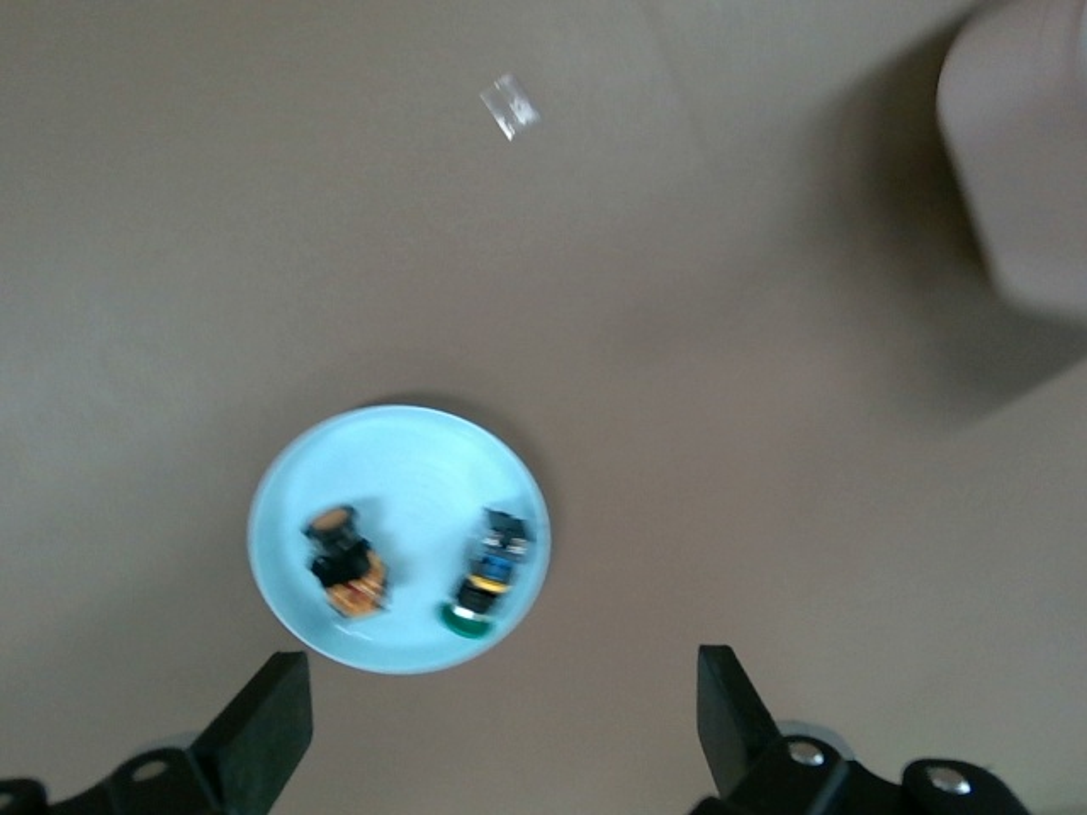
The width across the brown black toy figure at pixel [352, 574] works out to 3.7 cm.
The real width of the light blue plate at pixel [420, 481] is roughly 18.7 cm.
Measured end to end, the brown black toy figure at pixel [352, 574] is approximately 7.0 cm.
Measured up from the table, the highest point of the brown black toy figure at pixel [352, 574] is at 3.2 cm.
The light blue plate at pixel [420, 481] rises 1.7 cm from the table.
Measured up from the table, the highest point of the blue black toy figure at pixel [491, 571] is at 4.0 cm.
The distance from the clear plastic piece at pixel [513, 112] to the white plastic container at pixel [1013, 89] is 26.1 cm.
